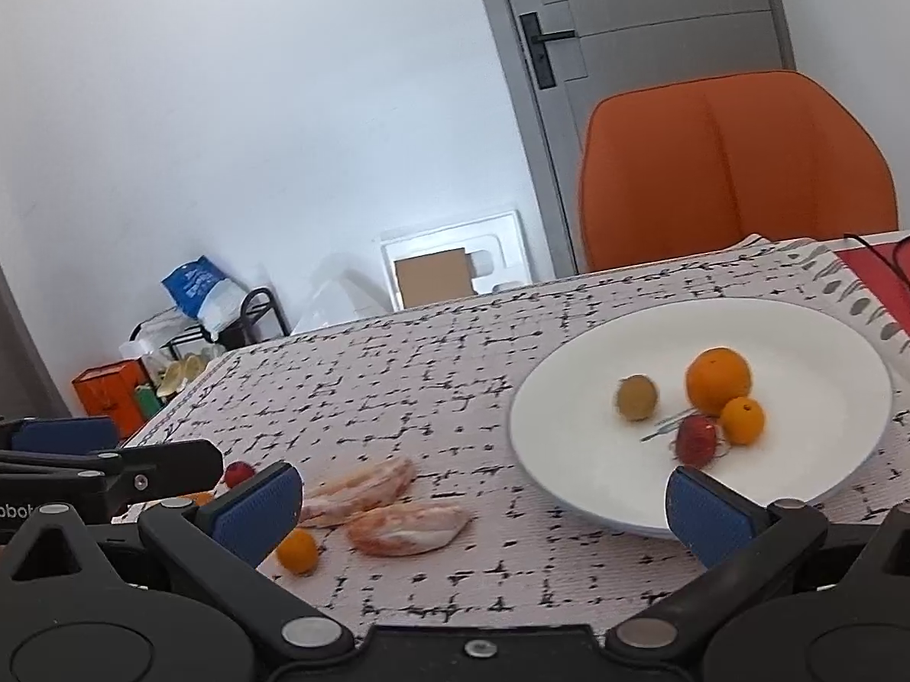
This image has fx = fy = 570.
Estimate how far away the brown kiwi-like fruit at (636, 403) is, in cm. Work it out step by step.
True size ≈ 2.7 cm
Opposite edges: (636, 375), (636, 421)
Size in the image = 421 - 375 = 46 px
Distance from the camera = focal length × true size / size in the image = 570 × 2.7 / 46 = 33.5 cm
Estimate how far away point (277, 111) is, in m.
1.729
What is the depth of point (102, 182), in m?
1.915
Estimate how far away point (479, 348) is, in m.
0.466
